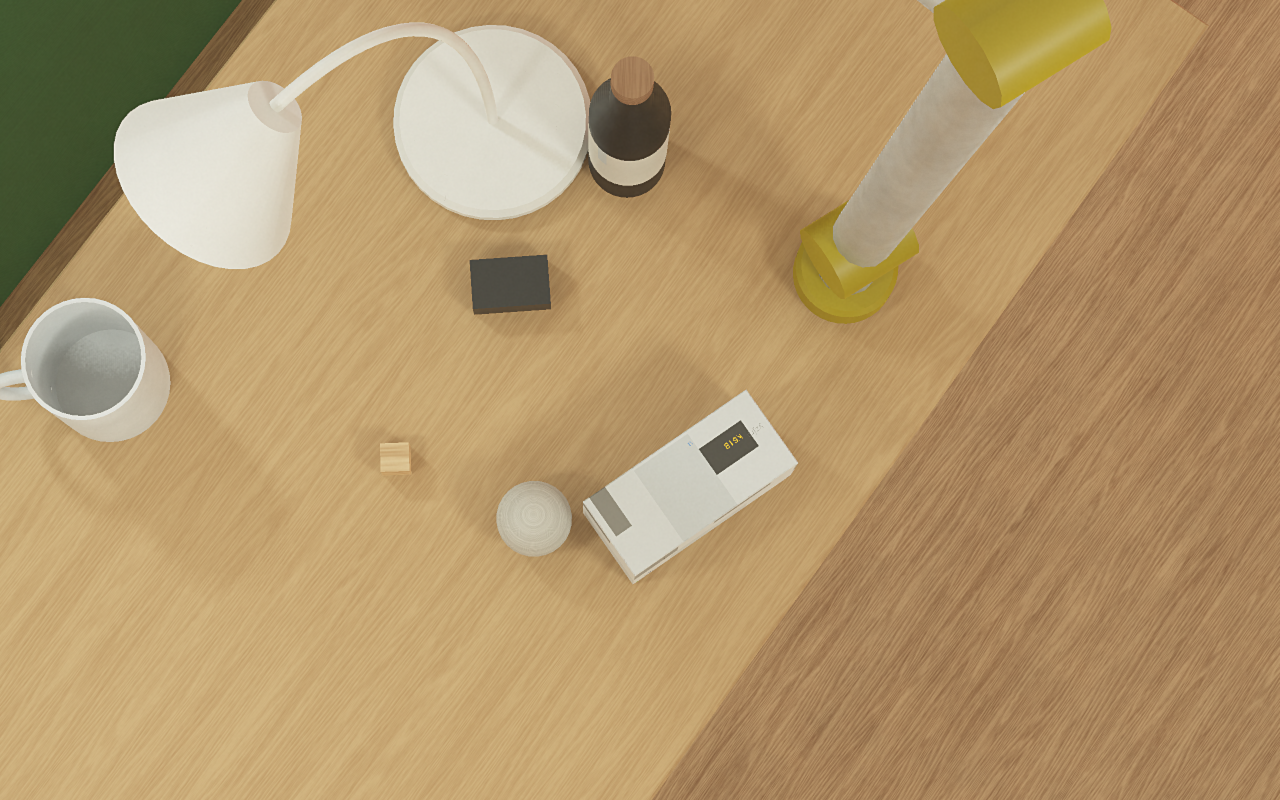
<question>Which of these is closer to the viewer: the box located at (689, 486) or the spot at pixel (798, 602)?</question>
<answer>The box located at (689, 486) is in front.</answer>
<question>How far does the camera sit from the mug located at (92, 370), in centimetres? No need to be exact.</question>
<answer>Roughly 196 cm from the viewpoint.</answer>
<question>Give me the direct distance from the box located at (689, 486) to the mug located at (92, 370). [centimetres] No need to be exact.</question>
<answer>Looks like 47 cm.</answer>
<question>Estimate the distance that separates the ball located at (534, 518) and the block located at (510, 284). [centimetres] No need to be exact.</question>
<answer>It comes to 19 cm.</answer>
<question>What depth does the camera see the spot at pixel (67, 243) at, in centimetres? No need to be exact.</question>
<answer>The camera is 283 cm from the spot at pixel (67, 243).</answer>
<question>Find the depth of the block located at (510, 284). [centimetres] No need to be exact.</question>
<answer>Its depth is about 196 cm.</answer>
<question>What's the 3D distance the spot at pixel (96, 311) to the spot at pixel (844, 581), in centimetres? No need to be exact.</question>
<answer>About 113 cm.</answer>
